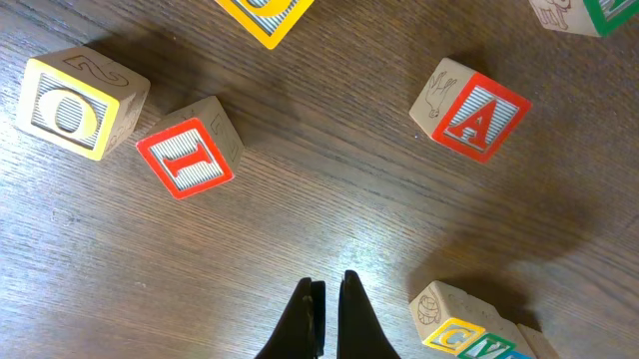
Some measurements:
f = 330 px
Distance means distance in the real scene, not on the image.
Q1. How far is point 386,176 from point 604,100?
A1. Approximately 4.4 in.

Q2. How far into the scene is point 412,224, counting from the camera?
A2. Approximately 7.6 in.

Q3. From where this photo was taken, how far away is point 386,176?
A3. Approximately 6.9 in.

Q4. Check which of point 604,100 and point 82,30 is farther from the camera.
A4. Point 604,100.

Q5. How far back from the lens is point 238,159?
A5. Approximately 5.9 in.

Q6. Say how far point 176,192 is from point 238,159.
A6. Approximately 1.2 in.

